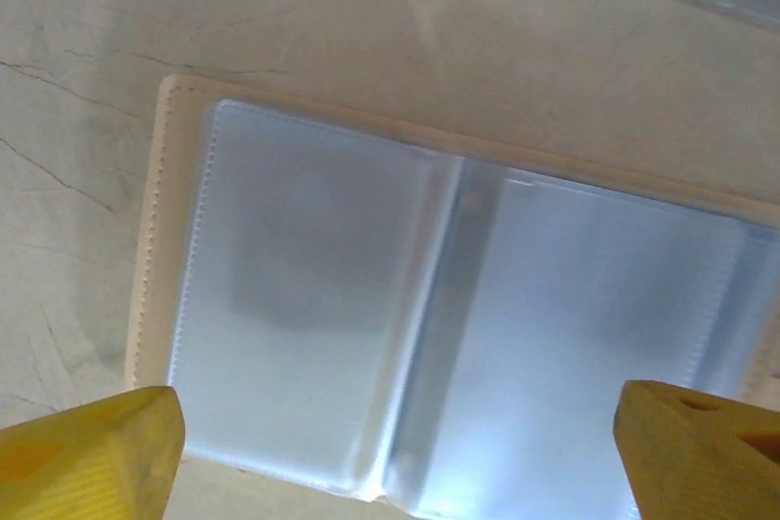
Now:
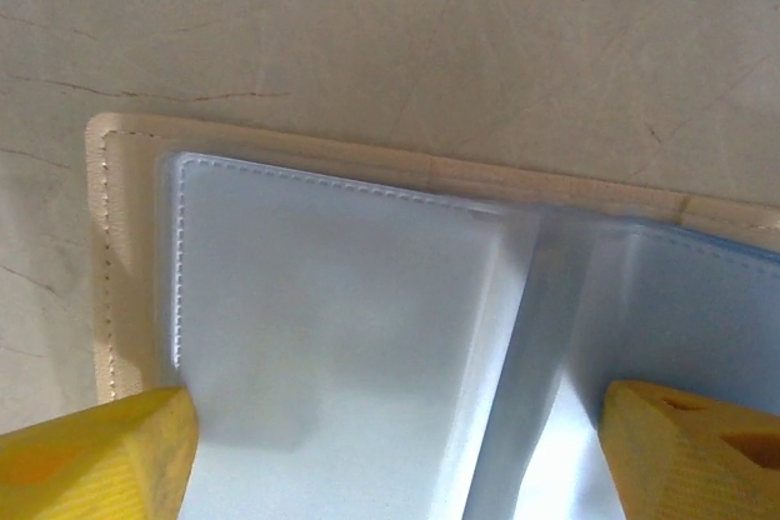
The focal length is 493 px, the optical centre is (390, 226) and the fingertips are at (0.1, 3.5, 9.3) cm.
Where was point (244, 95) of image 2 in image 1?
[267, 71]
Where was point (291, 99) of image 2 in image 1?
[300, 76]
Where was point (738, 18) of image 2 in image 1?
[606, 40]
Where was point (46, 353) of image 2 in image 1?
[98, 260]
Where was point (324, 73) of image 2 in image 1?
[324, 59]
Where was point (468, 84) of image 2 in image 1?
[423, 72]
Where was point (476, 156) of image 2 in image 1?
[426, 122]
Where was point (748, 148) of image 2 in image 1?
[616, 129]
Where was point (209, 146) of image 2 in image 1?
[241, 98]
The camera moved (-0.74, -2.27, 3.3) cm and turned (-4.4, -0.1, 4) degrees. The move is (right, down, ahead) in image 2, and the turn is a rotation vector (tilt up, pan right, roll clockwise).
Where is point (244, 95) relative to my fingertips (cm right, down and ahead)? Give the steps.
In image 1: (267, 71)
Lens distortion: small
With the camera's turn undone = (267, 71) rotated by (4.4, 0.1, -4) degrees = (252, 38)
Parallax in y = 38 - 95 = -57 px
Pixels from centre = 38 - 226 = -188 px
Depth = (focal length * move down - pixels from centre * move ahead) / parallax = (493 * (-2.27) - (-188) * 3.3) / (-57) = (-1119.11 - (-620.4)) / (-57) = -498.71 / (-57) = 8.7 cm
Right of the camera = (x - centre x) * depth / focal length = (244 - 390) * 8.7 / 493 = -2.6 cm
Down from the camera = (y - centre y) * depth / focal length = (95 - 226) * 8.7 / 493 = -2.3 cm
Offset = (right, down, depth) - fingertips = (-2.6, -2.3, 8.7) - (0.1, 3.5, 9.3) = (-2.7, -5.8, -0.6) cm
Between the fingers? no
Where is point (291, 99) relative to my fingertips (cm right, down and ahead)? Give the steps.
In image 1: (300, 76)
Lens distortion: small
With the camera's turn undone = (300, 76) rotated by (4.4, 0.1, -4) degrees = (287, 41)
Parallax in y = 41 - 99 = -58 px
Pixels from centre = 41 - 226 = -185 px
Depth = (focal length * move down - pixels from centre * move ahead) / parallax = (493 * (-2.27) - (-185) * 3.3) / (-58) = (-1119.11 - (-610.5)) / (-58) = -508.61 / (-58) = 8.8 cm
Right of the camera = (x - centre x) * depth / focal length = (291 - 390) * 8.8 / 493 = -1.8 cm
Down from the camera = (y - centre y) * depth / focal length = (99 - 226) * 8.8 / 493 = -2.3 cm
Offset = (right, down, depth) - fingertips = (-1.8, -2.3, 8.8) - (0.1, 3.5, 9.3) = (-1.9, -5.8, -0.5) cm
Between the fingers? no
